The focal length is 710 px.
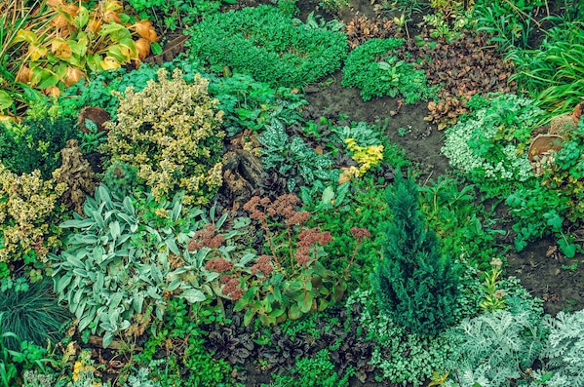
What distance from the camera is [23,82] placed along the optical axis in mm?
8804

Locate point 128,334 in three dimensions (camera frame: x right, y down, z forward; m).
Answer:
(-1.46, 1.26, 6.40)

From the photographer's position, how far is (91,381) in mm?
6015

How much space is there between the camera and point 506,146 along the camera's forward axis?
7.38 metres

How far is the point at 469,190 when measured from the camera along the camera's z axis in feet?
24.1

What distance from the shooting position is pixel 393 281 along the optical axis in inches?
226

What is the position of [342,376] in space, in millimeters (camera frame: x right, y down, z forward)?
(435, 1571, 6124)

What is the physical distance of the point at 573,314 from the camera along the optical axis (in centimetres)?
600

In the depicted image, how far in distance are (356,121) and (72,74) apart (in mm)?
3475

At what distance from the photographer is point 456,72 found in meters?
8.37

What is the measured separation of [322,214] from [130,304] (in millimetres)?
2025

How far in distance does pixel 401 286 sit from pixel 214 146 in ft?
8.80

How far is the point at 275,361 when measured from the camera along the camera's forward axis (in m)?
6.22

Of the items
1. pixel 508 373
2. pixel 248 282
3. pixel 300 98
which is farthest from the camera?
pixel 300 98

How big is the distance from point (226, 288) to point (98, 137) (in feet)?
8.74

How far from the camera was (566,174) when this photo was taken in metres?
6.72

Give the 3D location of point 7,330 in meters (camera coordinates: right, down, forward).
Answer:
(-2.57, 1.24, 6.48)

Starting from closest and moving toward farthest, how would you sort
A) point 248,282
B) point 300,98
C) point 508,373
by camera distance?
1. point 508,373
2. point 248,282
3. point 300,98

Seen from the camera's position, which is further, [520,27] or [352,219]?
[520,27]

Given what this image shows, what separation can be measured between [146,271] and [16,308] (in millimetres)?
1231

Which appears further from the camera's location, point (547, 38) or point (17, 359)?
point (547, 38)

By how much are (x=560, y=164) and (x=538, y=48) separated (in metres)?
2.36

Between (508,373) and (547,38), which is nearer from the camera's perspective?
(508,373)
